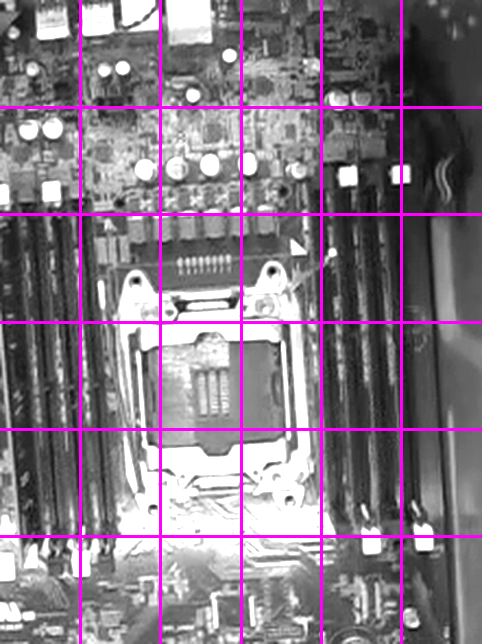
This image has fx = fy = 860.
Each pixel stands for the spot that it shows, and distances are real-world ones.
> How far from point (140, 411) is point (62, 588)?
Around 3.2 inches, point to point.
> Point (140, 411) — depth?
Roughly 13.9 inches from the viewpoint.
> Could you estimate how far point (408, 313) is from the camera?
It's roughly 13.9 inches from the lens.
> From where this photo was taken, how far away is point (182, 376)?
13.8 inches, roughly.
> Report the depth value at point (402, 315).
Roughly 13.9 inches.
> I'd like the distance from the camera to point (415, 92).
The camera is 13.4 inches from point (415, 92).
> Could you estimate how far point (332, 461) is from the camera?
Roughly 14.2 inches.
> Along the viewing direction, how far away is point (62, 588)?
Roughly 14.3 inches from the viewpoint.
